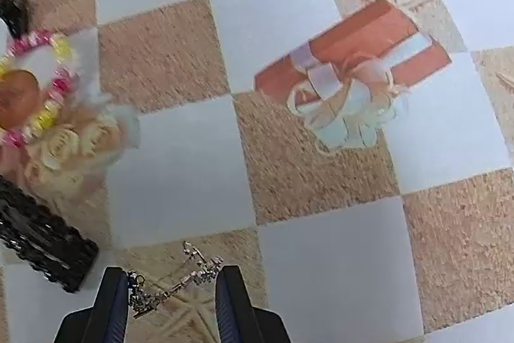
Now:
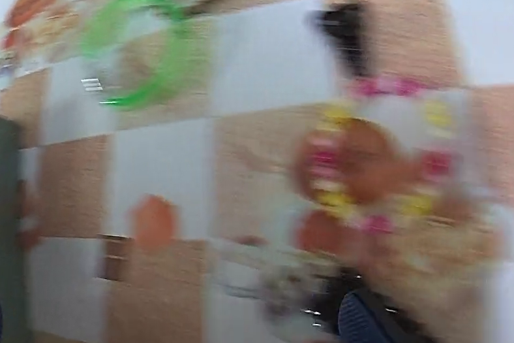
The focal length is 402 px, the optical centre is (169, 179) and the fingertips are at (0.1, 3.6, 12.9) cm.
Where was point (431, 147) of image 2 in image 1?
[57, 76]
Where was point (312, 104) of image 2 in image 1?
out of view
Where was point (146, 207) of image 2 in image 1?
out of view
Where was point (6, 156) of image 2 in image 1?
out of view
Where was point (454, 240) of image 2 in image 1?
[77, 139]
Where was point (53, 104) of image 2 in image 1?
out of view
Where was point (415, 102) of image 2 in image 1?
[51, 47]
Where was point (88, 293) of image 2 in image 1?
out of view
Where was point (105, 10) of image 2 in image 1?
out of view
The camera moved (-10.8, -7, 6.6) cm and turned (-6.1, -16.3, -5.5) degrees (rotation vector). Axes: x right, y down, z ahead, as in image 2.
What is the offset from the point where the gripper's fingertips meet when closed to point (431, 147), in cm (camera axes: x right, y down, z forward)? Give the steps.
Match in image 1: (57, 76)
Lens distortion: too large to triangulate
Estimated depth ≈ 15.2 cm
Right of the camera ≈ 11.7 cm
Down from the camera ≈ -1.4 cm
Offset = (right, down, depth) - fingertips = (11.7, -1.4, 15.2) - (0.1, 3.6, 12.9) = (11.6, -5.0, 2.3) cm
If I closed now, would that point be between the fingertips? no
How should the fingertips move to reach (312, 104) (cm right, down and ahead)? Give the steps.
Match in image 1: out of view, so can't triangulate
Estimated depth ≈ 18.4 cm
Right of the camera ≈ 6.9 cm
Down from the camera ≈ -3.6 cm
Offset = (right, down, depth) - fingertips = (6.9, -3.6, 18.4) - (0.1, 3.6, 12.9) = (6.8, -7.2, 5.5) cm
If I closed now, would that point be between the fingertips? no
